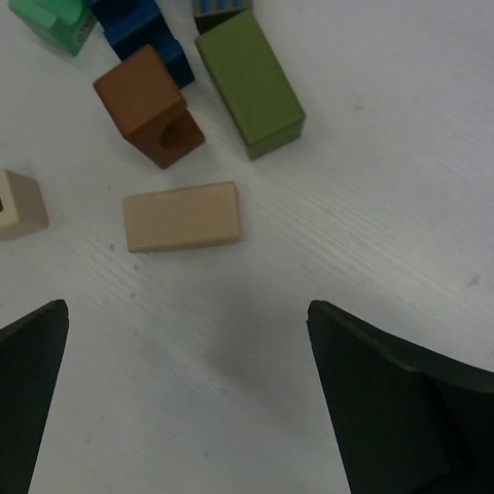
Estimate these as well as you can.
Query: If you reflected this image in a mirror held along its bottom edge, would the reflection show the brown block at pixel [139, 93] to the right or left of the small olive-green wooden block at pixel [246, 72]? Return JSON.
Result: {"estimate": "left"}
Query: If the image is turned a quarter turn counterclockwise, does the small olive-green wooden block at pixel [246, 72] end up higher or lower than the brown block at pixel [139, 93]? Return JSON.
Result: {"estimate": "higher"}
Query: After exchanging the two side halves of this picture, would the left half contain the tan block at pixel [4, 205]? Return JSON.
Result: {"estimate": "no"}
